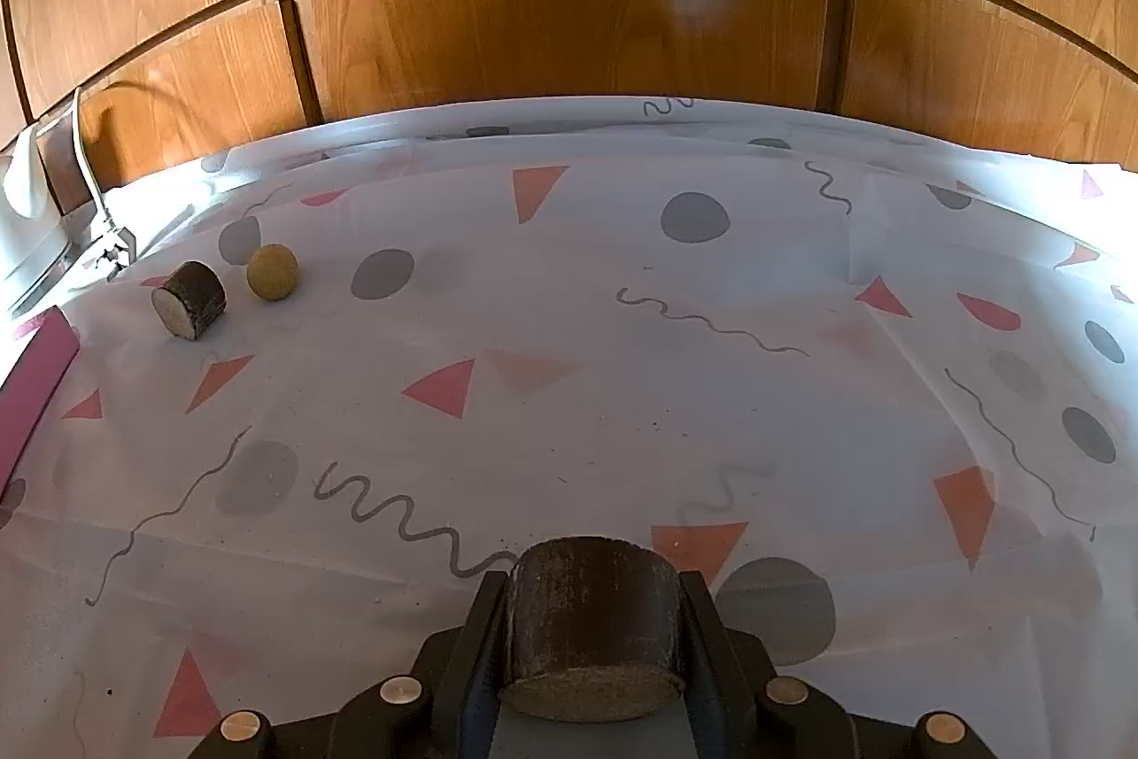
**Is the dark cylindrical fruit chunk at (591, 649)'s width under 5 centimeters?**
yes

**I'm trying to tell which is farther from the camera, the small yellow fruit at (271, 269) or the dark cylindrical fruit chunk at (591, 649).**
the small yellow fruit

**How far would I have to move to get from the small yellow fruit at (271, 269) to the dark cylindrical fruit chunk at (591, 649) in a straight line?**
22.0 centimeters

